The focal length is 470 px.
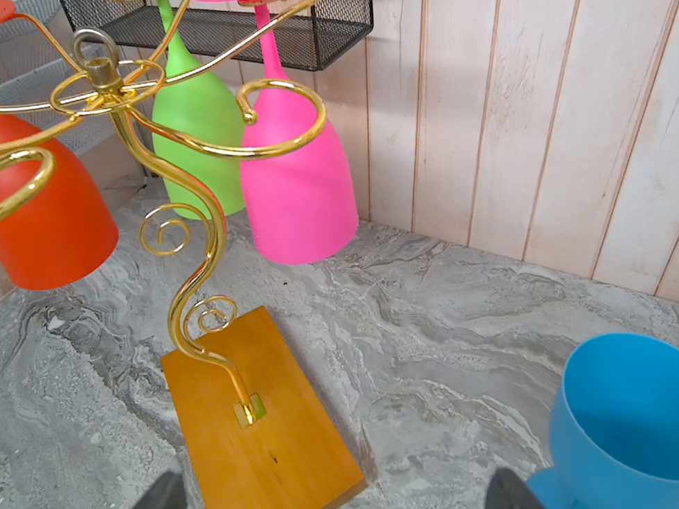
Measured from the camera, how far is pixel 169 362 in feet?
1.58

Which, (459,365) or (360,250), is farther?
(360,250)

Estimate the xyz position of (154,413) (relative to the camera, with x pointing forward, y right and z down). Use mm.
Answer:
(466, -184, 147)

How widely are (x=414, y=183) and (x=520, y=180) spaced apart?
131 mm

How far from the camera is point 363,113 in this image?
578 millimetres

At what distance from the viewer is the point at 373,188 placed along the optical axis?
0.64m

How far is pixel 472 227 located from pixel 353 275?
0.17m

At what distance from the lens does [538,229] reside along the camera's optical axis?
1.825 feet

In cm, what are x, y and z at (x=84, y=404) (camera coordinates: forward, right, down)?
(48.1, -26.3, 14.4)

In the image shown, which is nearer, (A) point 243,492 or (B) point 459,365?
(A) point 243,492

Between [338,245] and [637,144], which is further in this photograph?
[637,144]

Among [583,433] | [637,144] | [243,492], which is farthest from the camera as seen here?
[637,144]

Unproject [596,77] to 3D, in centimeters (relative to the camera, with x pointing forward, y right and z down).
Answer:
(43.6, 24.4, -15.8)

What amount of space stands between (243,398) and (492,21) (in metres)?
0.41

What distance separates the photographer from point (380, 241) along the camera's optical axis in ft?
2.01

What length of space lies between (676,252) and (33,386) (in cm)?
70.1

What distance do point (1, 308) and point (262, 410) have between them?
1.322 ft

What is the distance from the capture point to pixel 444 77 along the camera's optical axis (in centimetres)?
50.4

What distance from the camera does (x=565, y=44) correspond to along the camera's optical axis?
432mm

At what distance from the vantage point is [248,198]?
318 millimetres

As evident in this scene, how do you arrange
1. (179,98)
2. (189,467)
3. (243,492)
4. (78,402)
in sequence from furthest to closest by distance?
(78,402) → (189,467) → (243,492) → (179,98)

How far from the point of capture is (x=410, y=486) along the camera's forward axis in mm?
396

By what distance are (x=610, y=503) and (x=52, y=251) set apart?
1.211 ft
